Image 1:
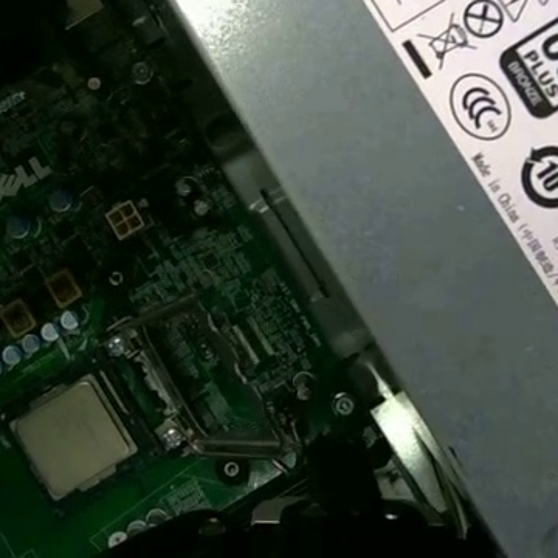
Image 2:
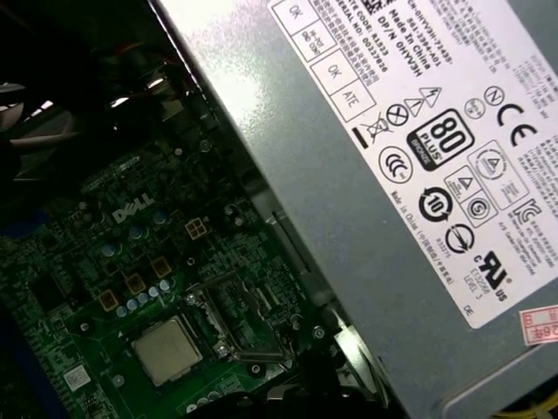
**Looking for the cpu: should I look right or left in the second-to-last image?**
Left

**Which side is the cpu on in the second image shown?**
Left

